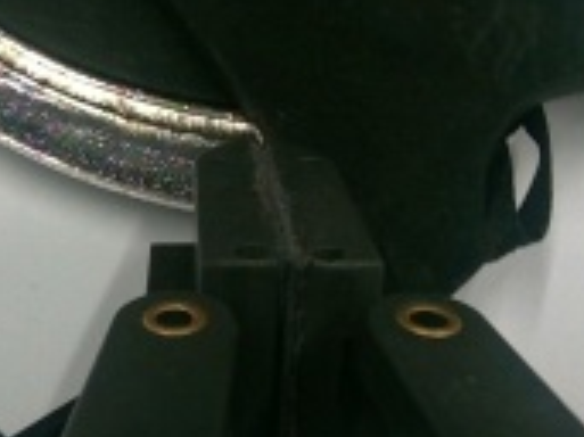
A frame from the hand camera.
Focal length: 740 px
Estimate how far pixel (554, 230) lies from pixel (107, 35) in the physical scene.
0.075 m

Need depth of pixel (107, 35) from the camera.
0.109 m

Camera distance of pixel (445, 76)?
0.116 m

